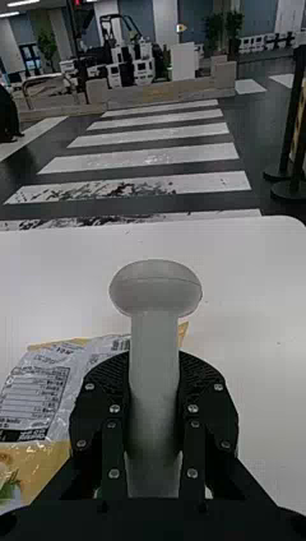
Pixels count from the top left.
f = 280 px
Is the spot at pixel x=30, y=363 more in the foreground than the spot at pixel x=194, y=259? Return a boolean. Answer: True
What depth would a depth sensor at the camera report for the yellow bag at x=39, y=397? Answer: About 0.25 meters
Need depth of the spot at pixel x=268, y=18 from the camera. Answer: About 11.08 meters
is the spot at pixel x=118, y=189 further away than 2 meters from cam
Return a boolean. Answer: True
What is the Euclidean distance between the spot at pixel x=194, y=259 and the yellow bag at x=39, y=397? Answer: About 0.29 meters
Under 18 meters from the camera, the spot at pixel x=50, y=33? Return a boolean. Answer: True
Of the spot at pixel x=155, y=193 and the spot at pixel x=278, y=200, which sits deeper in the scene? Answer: The spot at pixel x=155, y=193
